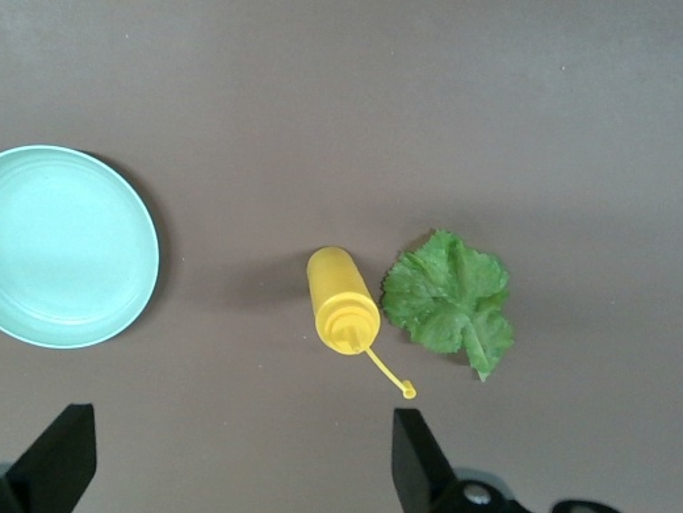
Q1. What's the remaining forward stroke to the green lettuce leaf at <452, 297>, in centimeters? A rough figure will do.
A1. 34 centimeters

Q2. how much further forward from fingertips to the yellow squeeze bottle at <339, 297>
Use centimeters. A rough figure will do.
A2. 21 centimeters

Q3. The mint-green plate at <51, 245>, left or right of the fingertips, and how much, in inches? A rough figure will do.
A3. 8 inches to the left

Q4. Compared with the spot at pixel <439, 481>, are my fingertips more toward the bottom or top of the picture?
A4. Top

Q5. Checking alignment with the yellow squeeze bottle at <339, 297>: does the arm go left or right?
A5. Right

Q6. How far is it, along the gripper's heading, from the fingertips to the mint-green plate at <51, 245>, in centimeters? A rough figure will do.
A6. 33 centimeters

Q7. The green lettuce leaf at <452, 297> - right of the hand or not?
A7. Yes

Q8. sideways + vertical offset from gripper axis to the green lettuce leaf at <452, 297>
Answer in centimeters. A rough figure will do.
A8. 18 centimeters to the right / 4 centimeters down

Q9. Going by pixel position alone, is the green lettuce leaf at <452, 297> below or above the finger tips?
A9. Above

